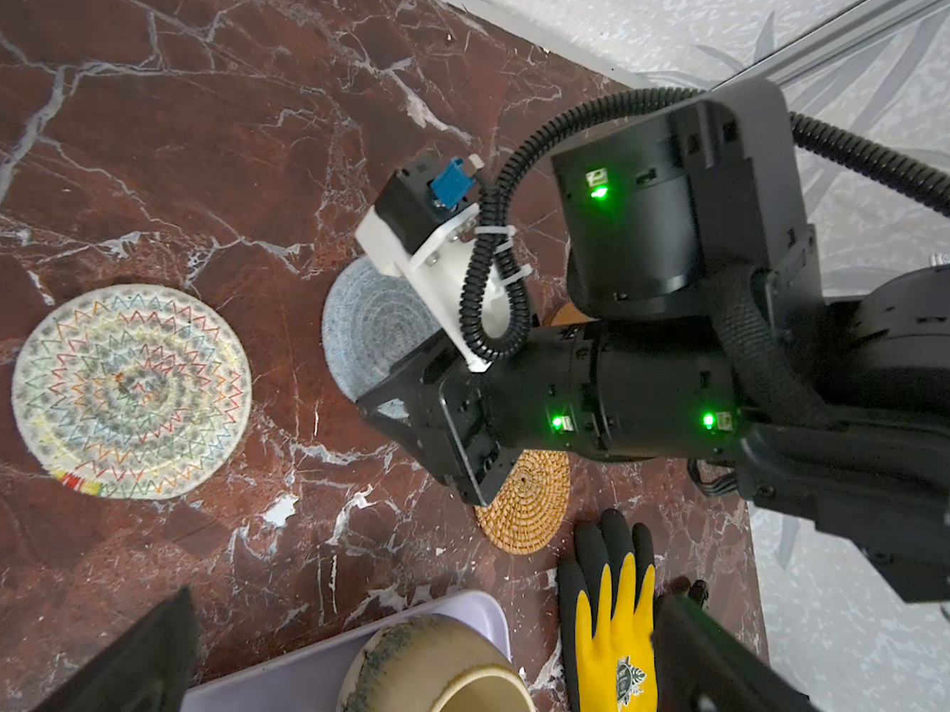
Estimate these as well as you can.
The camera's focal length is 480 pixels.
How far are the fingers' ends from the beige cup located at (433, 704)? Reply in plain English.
The separation between the fingertips and the beige cup located at (433, 704) measures 16 cm.
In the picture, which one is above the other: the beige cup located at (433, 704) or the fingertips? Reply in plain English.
The fingertips appear above the beige cup located at (433, 704) in the picture.
